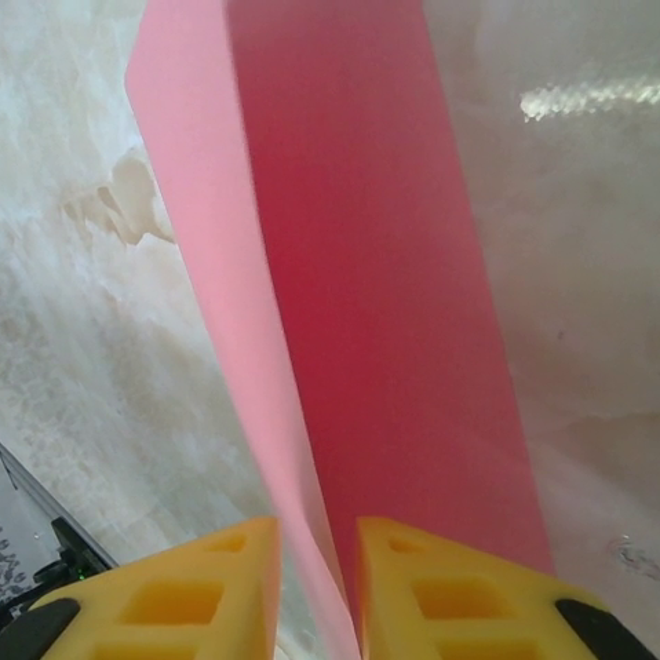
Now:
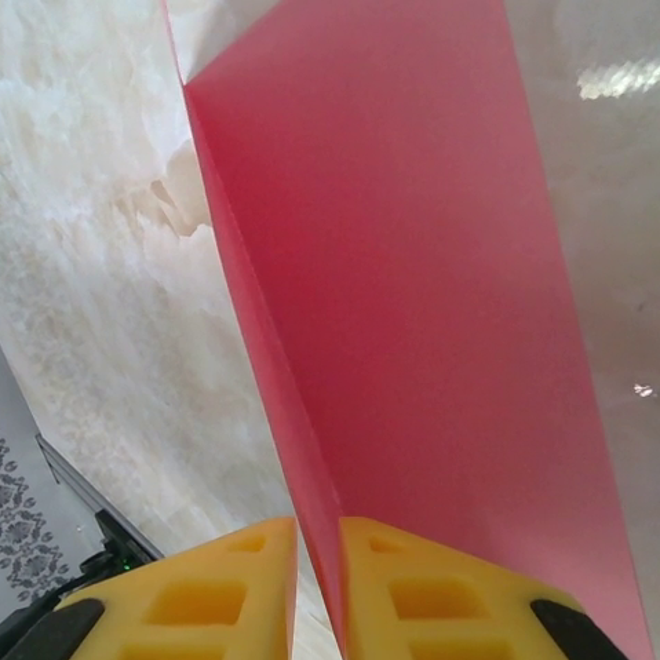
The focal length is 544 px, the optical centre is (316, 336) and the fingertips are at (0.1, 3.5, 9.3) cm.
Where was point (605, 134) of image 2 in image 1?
[524, 160]
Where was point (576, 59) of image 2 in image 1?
[495, 85]
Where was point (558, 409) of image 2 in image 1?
[486, 433]
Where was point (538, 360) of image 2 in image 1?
[466, 383]
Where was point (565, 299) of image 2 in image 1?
[491, 324]
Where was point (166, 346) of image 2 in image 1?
[117, 355]
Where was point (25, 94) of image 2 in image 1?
out of view
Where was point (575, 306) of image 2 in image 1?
[500, 331]
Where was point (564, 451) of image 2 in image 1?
[492, 474]
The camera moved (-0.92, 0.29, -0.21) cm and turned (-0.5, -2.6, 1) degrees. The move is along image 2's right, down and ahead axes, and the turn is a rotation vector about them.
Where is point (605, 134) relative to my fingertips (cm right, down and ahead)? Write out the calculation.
Match in image 1: (524, 160)
Lens distortion: small
With the camera's turn undone = (524, 160) rotated by (0.5, 2.6, -1) degrees = (550, 148)
Shift in x = 550 - 605 = -55 px
Pixels from centre = 550 - 316 = 234 px
Depth = (focal length × move right - pixels from centre × move ahead) / shift = (544 × (-0.92) - 234 × (-0.21)) / (-55) = (-500.48 - (-49.14)) / (-55) = -451.34 / (-55) = 8.2 cm
Right of the camera = (x - centre x) × depth / focal length = (605 - 316) × 8.2 / 544 = 4.4 cm
Down from the camera = (y - centre y) × depth / focal length = (134 - 336) × 8.2 / 544 = -3.0 cm
From the fingertips = (right, down, depth) - fingertips = (4.4, -3.0, 8.2) - (0.1, 3.5, 9.3) = (4.3, -6.5, -1.1) cm
Is that point where the fingertips would close? no
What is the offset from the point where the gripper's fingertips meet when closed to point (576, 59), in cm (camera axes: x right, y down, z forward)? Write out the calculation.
Match in image 1: (495, 85)
Lens distortion: small
With the camera's turn undone = (495, 85) rotated by (0.5, 2.6, -1) degrees = (519, 72)
Shift in x = 519 - 576 = -57 px
Pixels from centre = 519 - 316 = 203 px
Depth = (focal length × move right - pixels from centre × move ahead) / shift = (544 × (-0.92) - 203 × (-0.21)) / (-57) = (-500.48 - (-42.63)) / (-57) = -457.85 / (-57) = 8.0 cm
Right of the camera = (x - centre x) × depth / focal length = (576 - 316) × 8.0 / 544 = 3.8 cm
Down from the camera = (y - centre y) × depth / focal length = (59 - 336) × 8.0 / 544 = -4.1 cm
From the fingertips = (right, down, depth) - fingertips = (3.8, -4.1, 8.0) - (0.1, 3.5, 9.3) = (3.7, -7.6, -1.3) cm
Is that point where the fingertips would close? no
